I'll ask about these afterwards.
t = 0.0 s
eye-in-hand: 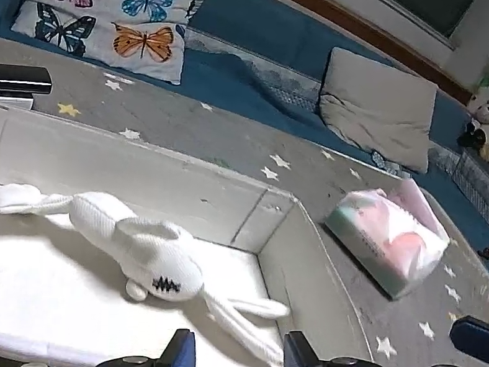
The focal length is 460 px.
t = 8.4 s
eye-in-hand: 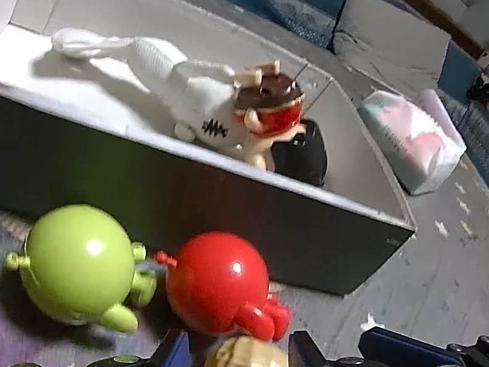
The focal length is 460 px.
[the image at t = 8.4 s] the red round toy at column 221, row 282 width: 5 centimeters
